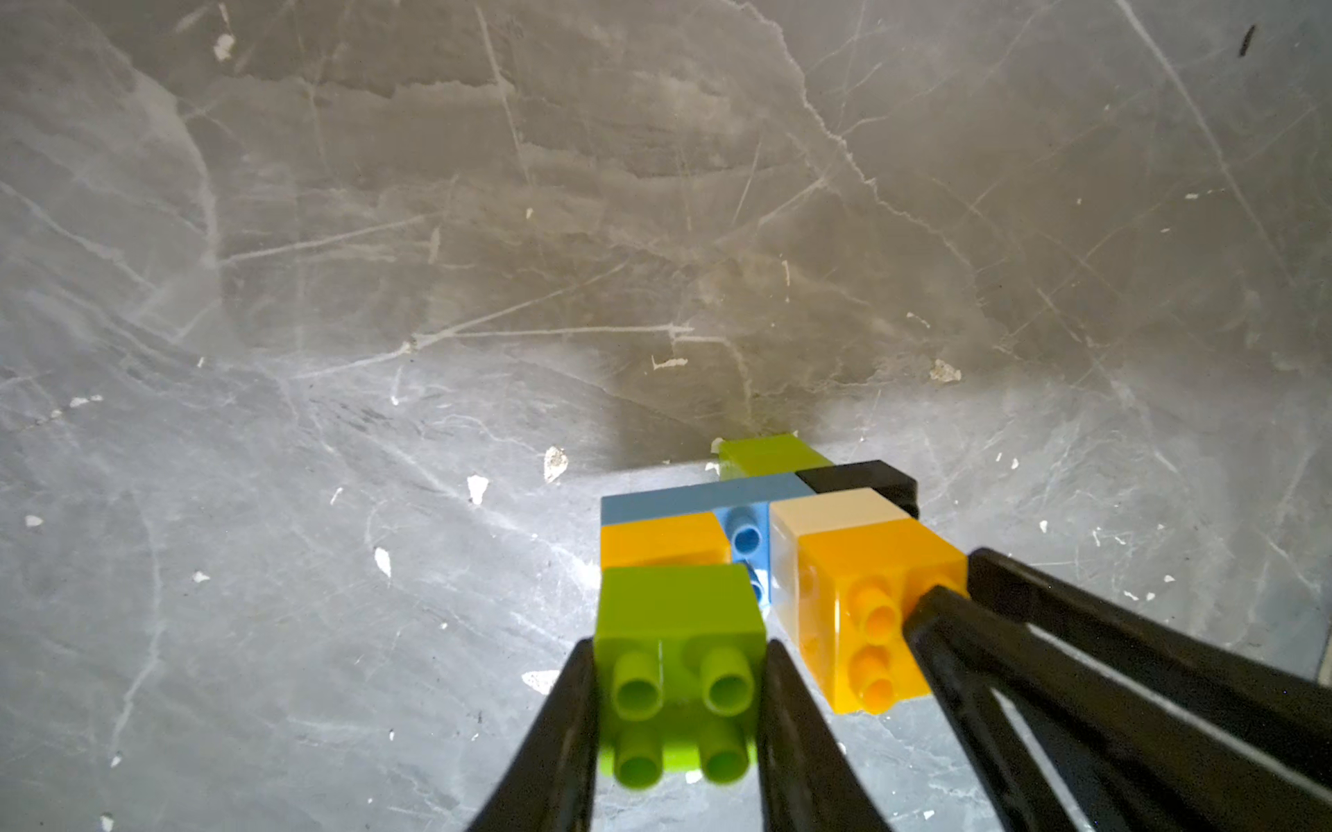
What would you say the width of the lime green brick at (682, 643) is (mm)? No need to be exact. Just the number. 29
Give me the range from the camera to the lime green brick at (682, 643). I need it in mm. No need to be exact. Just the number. 83
